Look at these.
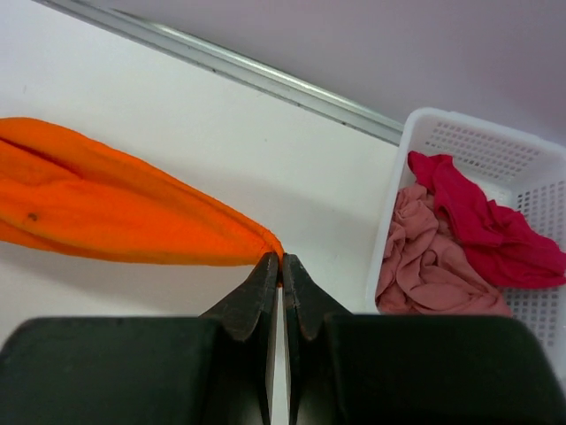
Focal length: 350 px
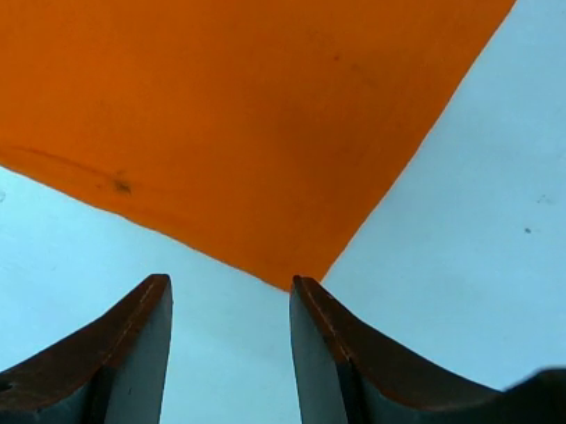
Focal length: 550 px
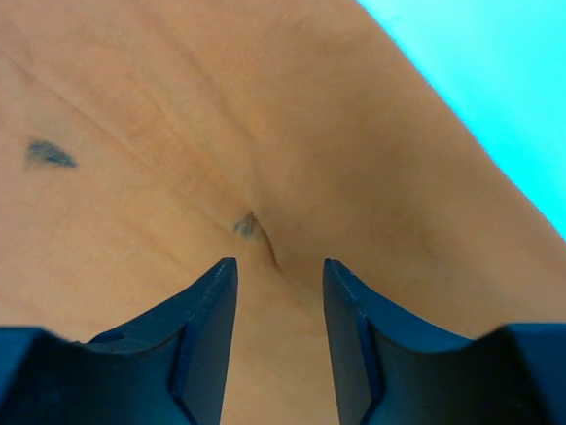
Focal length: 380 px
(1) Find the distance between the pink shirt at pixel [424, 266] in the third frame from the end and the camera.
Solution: 489 mm.
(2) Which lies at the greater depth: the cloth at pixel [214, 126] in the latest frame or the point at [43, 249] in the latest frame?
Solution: The point at [43, 249] in the latest frame.
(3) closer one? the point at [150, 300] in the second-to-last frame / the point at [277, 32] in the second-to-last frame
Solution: The point at [150, 300] in the second-to-last frame.
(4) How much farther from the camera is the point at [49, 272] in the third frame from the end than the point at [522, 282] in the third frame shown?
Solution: 358 mm.
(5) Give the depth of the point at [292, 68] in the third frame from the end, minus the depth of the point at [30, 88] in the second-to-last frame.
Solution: 439 mm.
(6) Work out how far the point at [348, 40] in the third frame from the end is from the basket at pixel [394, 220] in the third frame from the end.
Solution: 288 mm.
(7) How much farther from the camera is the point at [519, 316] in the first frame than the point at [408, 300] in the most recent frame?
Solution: 306 mm.
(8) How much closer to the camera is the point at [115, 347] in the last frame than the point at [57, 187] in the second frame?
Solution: 171 mm.
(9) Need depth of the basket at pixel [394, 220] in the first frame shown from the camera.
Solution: 495 mm.
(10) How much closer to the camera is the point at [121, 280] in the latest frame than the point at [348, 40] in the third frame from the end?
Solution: 348 mm.
